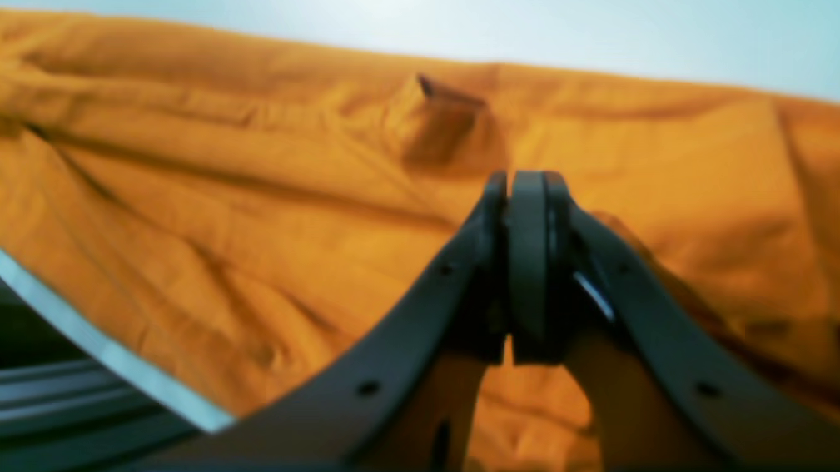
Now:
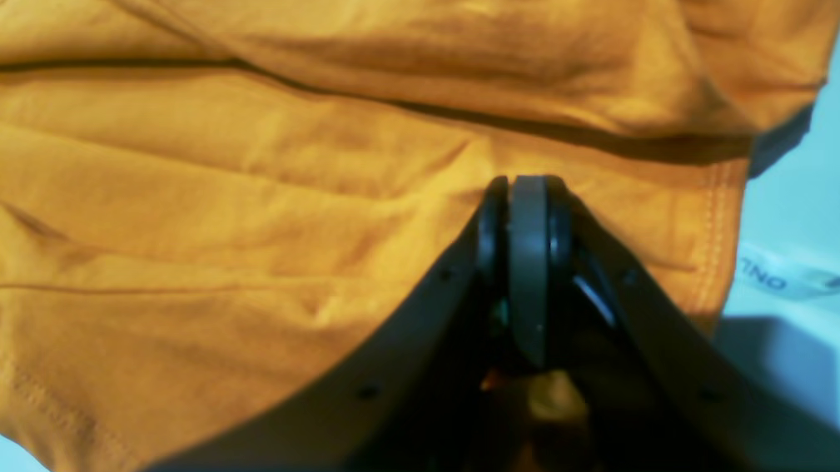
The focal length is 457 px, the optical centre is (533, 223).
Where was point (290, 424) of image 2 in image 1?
on the gripper
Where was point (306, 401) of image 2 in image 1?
on the gripper
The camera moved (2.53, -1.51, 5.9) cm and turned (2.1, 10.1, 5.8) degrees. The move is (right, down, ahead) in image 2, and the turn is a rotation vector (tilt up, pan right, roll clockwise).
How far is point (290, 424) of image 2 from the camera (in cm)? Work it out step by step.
In image 1: it moves with the camera, so can't triangulate
Depth by eye ≈ 5.2 cm
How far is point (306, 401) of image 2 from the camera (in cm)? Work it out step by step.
In image 1: it moves with the camera, so can't triangulate
Depth by eye ≈ 5.6 cm
